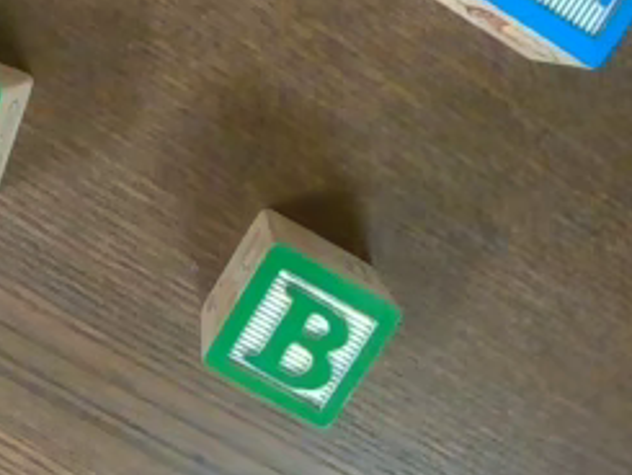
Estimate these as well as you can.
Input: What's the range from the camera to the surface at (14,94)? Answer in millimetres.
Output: 166
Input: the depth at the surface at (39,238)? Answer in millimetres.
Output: 191
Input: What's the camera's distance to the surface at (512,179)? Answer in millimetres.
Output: 201
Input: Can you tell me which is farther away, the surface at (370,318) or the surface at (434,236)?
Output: surface at (434,236)
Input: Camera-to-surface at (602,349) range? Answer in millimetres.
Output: 214
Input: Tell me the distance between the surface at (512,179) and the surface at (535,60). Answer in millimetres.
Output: 27
